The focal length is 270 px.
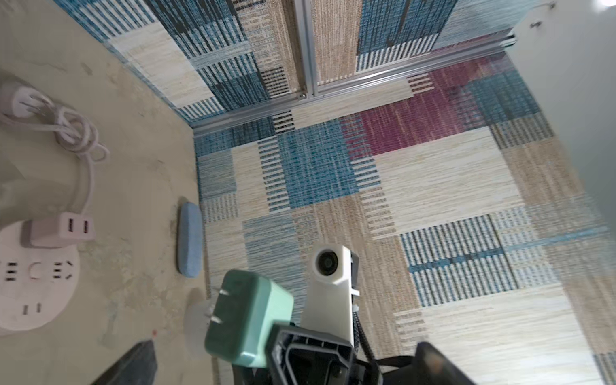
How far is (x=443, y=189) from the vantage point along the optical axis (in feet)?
2.360

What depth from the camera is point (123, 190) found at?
0.442 metres

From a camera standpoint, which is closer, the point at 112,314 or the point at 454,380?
the point at 454,380

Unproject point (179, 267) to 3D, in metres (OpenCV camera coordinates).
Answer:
(-0.270, 0.144, 0.560)

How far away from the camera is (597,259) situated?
66.2 centimetres

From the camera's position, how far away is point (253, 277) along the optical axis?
151 millimetres

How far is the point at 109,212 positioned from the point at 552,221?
0.911 meters

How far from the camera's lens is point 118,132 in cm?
45.2

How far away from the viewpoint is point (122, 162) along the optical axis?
450mm

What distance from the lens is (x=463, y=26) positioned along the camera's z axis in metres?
0.691

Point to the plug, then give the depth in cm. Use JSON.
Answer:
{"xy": [248, 320], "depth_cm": 14.1}

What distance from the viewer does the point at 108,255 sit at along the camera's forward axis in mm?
390

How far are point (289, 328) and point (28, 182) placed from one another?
13.72 inches

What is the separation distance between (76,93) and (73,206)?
164 mm

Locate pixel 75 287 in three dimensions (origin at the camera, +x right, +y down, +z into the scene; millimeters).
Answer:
(-296, 113, 330)

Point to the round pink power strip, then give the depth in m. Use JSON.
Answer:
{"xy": [12, 277], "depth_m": 0.239}

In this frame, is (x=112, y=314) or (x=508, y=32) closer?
(x=112, y=314)

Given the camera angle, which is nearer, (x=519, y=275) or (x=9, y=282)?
(x=9, y=282)

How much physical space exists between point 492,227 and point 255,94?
2.236 ft
